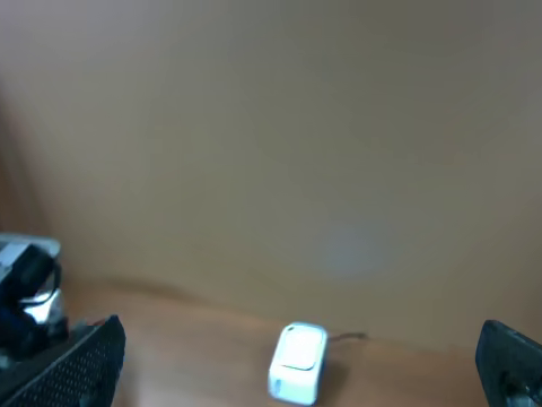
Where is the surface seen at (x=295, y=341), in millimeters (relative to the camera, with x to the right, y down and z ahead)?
(50, 276, 730)

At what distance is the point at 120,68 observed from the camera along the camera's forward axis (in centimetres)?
78.1

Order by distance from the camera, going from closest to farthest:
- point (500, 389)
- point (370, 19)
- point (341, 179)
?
point (500, 389) < point (370, 19) < point (341, 179)

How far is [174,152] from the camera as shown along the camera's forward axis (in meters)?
0.81

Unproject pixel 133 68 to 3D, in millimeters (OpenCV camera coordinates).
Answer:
(-278, -276, 769)

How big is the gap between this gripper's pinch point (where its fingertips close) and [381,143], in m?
0.59

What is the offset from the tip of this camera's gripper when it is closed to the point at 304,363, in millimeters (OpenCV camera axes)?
(57, 268, 596)

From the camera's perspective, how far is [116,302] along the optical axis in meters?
1.04

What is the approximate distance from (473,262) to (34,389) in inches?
28.47

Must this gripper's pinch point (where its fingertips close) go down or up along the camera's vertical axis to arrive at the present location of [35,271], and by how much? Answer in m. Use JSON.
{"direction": "down", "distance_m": 0.063}

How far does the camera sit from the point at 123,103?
812 mm

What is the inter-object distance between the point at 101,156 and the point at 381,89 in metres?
0.66

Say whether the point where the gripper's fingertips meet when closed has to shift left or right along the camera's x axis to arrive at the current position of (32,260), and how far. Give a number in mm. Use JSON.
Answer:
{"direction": "left", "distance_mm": 348}

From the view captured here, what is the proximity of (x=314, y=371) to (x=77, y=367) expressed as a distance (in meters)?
0.67

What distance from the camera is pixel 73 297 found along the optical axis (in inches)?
42.56

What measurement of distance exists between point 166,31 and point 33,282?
1.605 feet

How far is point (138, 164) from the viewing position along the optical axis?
863mm

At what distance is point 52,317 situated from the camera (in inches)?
23.43

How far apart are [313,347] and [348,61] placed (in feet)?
1.75

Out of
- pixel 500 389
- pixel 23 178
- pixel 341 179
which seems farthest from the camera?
pixel 23 178

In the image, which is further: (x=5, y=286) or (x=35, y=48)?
(x=35, y=48)

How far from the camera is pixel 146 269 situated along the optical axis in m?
0.99

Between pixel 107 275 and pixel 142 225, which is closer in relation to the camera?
pixel 142 225

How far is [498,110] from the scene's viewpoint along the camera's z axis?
54.2 cm

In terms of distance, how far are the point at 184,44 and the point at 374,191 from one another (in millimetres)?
454

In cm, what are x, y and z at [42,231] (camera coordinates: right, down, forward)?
(-64.4, 7.8, 108.5)
